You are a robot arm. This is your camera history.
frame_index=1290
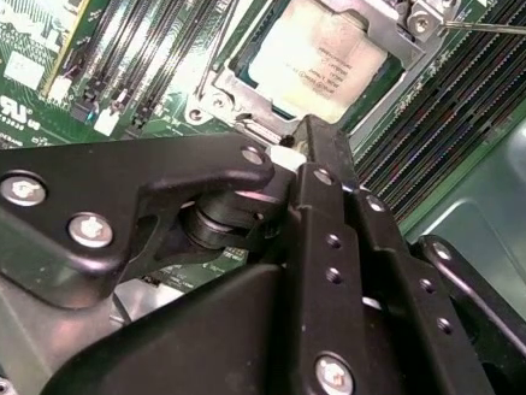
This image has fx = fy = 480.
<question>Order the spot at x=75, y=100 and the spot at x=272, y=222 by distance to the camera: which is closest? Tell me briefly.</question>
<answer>Should be the spot at x=272, y=222.</answer>
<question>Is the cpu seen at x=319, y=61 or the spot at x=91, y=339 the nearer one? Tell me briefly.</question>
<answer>The closer one is the spot at x=91, y=339.</answer>
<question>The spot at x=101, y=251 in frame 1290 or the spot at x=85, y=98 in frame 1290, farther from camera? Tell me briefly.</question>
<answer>The spot at x=85, y=98 in frame 1290 is farther.</answer>
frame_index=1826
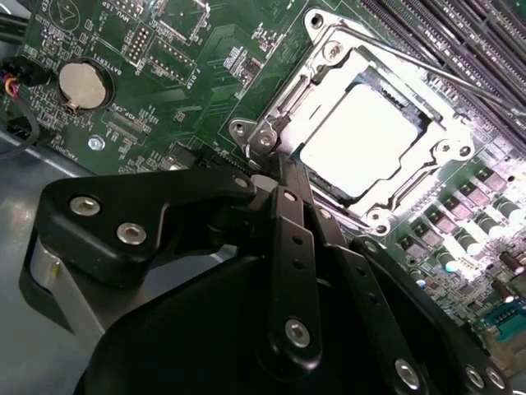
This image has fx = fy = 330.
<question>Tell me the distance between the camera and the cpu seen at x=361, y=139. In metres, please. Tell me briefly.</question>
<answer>Depth: 0.148 meters.</answer>
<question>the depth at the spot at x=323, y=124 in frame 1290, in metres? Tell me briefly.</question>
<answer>It's about 0.164 meters away.</answer>
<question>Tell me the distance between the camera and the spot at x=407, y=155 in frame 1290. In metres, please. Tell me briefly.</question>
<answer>Roughly 0.209 meters.</answer>
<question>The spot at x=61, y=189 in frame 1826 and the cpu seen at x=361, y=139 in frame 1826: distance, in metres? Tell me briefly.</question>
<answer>0.119 meters or so.</answer>
